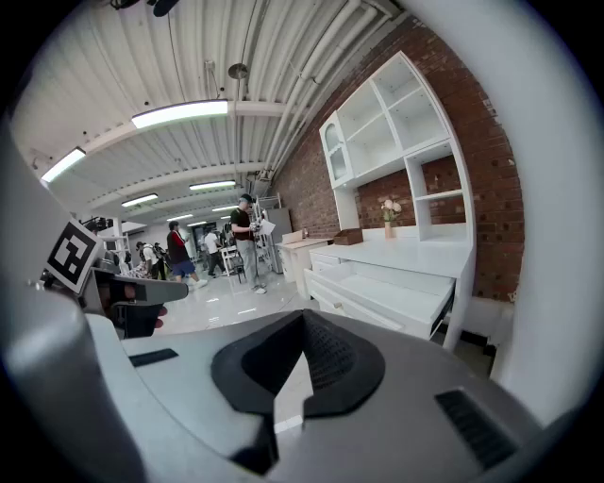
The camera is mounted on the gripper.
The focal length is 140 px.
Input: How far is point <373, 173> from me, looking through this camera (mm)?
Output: Its depth is about 924 mm.
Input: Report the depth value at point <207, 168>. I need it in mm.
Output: Approximately 2807 mm.
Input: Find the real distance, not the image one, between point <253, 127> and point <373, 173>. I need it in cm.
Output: Close to 232.2 cm.
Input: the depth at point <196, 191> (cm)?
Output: Its depth is about 366.6 cm.
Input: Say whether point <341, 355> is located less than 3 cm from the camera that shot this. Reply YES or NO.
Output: NO
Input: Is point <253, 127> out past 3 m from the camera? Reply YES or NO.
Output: NO
